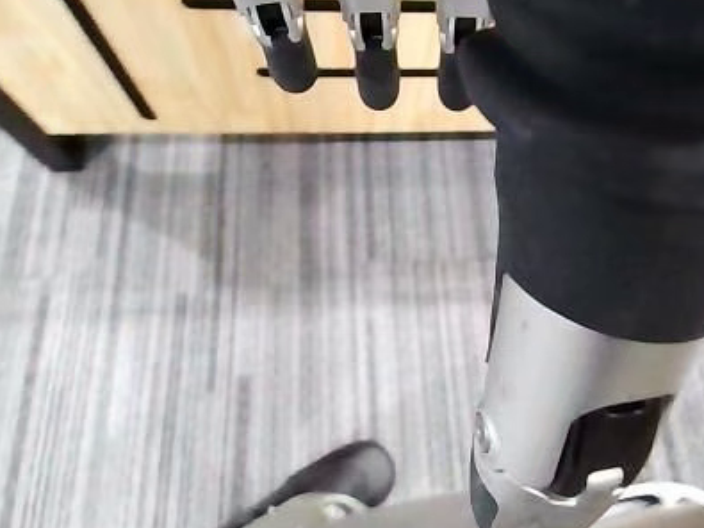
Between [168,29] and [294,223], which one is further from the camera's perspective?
[294,223]

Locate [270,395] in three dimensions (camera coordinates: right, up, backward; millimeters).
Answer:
(-84, -139, -603)

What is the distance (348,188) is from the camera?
0.672m

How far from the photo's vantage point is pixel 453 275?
636 millimetres

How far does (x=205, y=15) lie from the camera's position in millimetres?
441

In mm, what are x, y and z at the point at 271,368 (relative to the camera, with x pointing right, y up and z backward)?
(-84, -112, -611)

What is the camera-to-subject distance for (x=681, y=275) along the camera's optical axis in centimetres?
6.0

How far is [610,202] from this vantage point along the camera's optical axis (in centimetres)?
5.7

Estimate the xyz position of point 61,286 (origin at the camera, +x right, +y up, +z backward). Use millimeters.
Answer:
(-310, -22, -644)

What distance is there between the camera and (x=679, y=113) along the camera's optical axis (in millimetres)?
50

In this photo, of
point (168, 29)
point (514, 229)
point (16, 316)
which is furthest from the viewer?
point (16, 316)

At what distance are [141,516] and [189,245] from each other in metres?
0.278

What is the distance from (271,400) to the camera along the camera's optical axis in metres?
0.601

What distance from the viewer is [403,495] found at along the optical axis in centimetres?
56.5

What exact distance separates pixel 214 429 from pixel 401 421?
0.633 feet

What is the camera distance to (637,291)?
63mm

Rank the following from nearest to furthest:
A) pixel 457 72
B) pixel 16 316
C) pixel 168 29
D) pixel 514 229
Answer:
1. pixel 514 229
2. pixel 457 72
3. pixel 168 29
4. pixel 16 316

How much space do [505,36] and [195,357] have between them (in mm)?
600

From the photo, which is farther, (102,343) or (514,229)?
(102,343)

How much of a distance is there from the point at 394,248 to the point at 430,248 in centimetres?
4.3

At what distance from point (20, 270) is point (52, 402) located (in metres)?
0.151

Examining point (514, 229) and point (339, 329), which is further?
point (339, 329)
